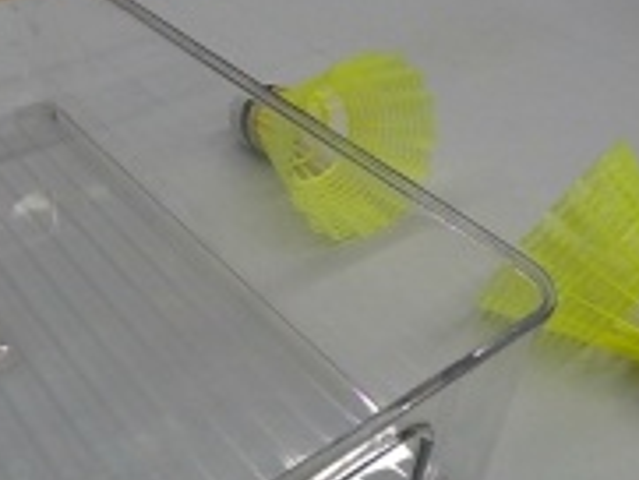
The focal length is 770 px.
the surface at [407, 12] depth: 43 cm
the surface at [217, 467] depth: 20 cm
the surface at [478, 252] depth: 16 cm
